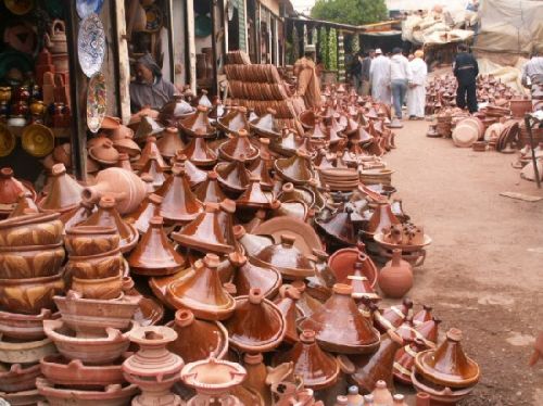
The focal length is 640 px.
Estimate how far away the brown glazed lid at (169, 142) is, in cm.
500.8
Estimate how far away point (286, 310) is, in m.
3.082
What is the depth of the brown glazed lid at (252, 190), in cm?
425.8
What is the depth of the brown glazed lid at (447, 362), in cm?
301.2
